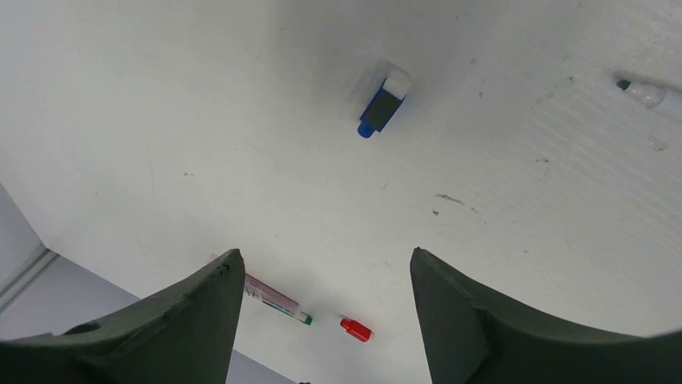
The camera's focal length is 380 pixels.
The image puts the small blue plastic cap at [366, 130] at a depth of 20 cm.
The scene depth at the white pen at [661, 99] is 15 cm.
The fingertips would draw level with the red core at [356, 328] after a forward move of 8 cm.
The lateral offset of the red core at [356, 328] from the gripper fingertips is 3 cm to the right.
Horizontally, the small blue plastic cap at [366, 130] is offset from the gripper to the right.
